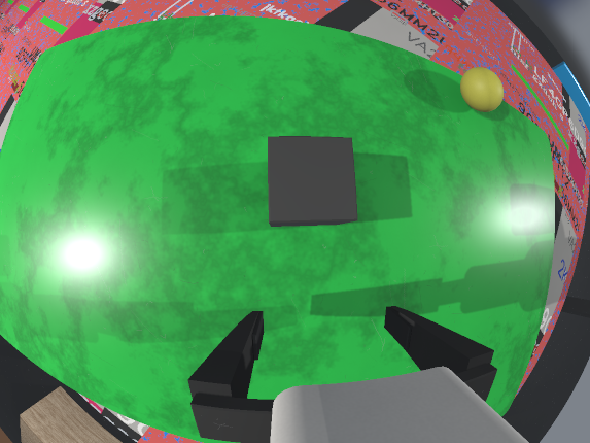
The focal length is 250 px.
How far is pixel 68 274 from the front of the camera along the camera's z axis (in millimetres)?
142

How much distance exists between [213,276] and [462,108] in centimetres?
25.3

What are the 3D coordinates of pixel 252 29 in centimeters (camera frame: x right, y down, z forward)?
(-3.6, -16.5, 16.6)

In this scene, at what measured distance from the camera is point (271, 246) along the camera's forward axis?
6.17 inches

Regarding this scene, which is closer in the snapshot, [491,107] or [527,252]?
[491,107]

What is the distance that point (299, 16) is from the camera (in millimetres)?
172

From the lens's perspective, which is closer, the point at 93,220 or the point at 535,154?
the point at 93,220

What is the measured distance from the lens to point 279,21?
0.169m

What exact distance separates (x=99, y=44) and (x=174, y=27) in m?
0.095

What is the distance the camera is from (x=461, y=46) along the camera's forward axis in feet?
0.613

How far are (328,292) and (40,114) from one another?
13.27 inches

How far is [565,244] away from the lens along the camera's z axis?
7.30 inches

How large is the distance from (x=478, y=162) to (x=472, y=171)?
0.014m

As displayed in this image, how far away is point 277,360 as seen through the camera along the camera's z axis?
152 millimetres

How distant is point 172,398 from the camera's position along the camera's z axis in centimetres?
14.3

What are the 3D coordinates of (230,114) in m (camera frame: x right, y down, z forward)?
(-0.046, -0.075, 0.160)
